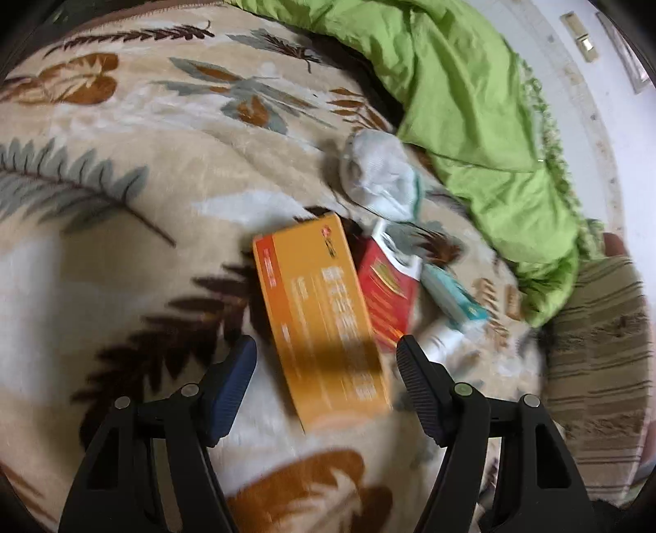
line length the leaf-patterned blanket near (123, 205) to the red packet near (390, 295) - 17 cm.
which nearer the red packet near (390, 295) vs the leaf-patterned blanket near (123, 205) - The leaf-patterned blanket.
proximity winner pixel (303, 229) vs pixel (423, 206) - Pixel (303, 229).
camera range to pixel (269, 199) - 15 cm.
range to pixel (460, 144) - 33 cm.
Euclidean distance pixel (423, 206) to pixel (460, 144) - 15 cm.
pixel (313, 189) z-depth - 18 cm.
Euclidean pixel (400, 435)–pixel (381, 267) - 13 cm.
